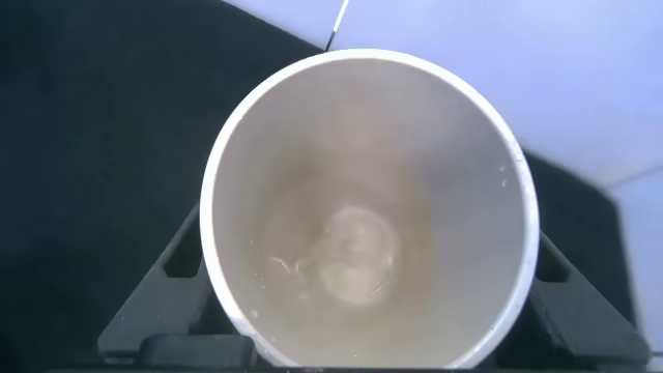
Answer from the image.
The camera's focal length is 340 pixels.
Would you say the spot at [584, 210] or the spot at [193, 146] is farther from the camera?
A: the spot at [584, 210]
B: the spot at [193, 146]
A

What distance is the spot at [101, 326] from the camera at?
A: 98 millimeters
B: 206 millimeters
B

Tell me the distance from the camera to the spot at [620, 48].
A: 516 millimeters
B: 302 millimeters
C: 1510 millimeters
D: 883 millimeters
B

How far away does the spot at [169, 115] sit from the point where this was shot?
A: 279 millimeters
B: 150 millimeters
A

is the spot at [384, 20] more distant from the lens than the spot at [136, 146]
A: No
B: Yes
B

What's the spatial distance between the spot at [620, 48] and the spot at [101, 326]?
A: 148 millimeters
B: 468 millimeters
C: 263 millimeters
B

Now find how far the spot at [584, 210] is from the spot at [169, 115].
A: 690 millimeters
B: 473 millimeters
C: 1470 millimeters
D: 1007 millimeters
B

